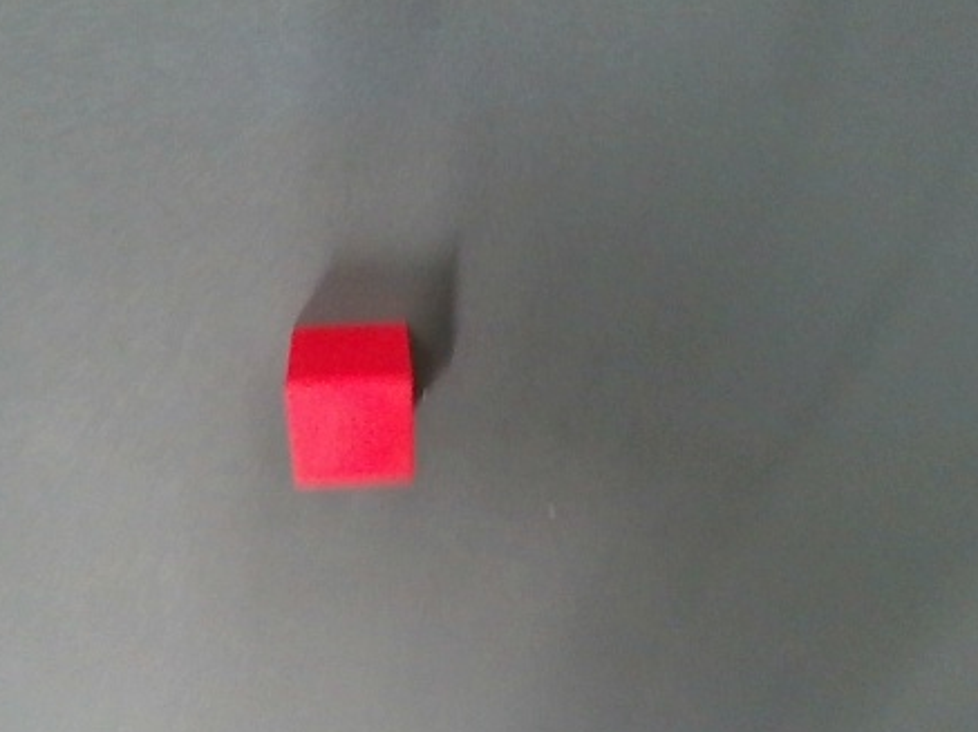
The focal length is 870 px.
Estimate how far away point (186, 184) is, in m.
0.230
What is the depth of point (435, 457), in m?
0.284
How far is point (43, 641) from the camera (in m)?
0.328
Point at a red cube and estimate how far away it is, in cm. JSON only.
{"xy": [350, 370], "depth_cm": 23.3}
